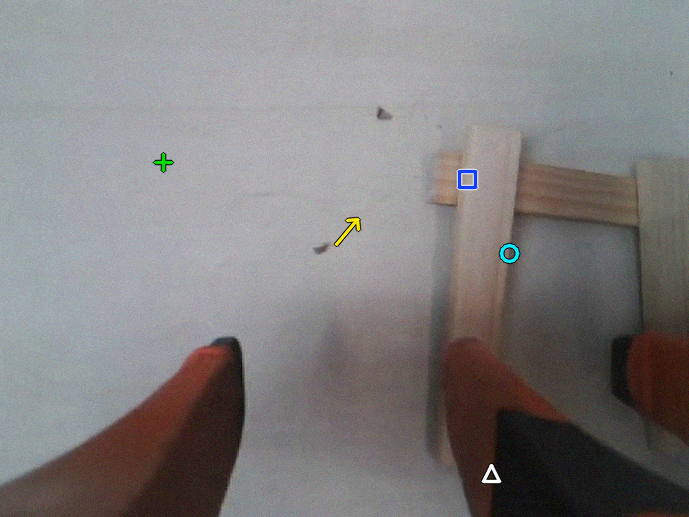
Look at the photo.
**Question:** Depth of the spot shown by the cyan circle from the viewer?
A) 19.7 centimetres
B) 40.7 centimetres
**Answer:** A) 19.7 centimetres

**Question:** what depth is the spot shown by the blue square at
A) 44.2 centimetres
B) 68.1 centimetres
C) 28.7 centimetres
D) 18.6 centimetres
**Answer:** D) 18.6 centimetres

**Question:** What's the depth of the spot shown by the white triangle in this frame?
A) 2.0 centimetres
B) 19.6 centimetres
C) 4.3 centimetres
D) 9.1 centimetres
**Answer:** D) 9.1 centimetres

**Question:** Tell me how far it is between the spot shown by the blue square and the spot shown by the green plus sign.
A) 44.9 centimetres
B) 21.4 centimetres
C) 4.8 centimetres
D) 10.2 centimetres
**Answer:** D) 10.2 centimetres

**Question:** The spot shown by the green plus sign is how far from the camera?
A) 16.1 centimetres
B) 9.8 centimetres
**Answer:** A) 16.1 centimetres

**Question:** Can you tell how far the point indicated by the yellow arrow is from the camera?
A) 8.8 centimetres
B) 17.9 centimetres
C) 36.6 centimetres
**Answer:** B) 17.9 centimetres

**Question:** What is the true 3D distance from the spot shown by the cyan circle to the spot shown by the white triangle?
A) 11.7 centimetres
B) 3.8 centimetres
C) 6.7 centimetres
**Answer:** A) 11.7 centimetres

